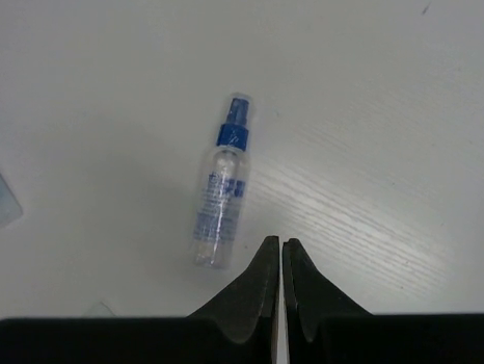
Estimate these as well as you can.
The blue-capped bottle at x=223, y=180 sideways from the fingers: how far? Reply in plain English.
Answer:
Roughly 4.3 centimeters left for the blue-capped bottle at x=223, y=180.
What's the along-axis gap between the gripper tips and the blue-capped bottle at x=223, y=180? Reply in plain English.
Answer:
It's 11.8 centimeters.
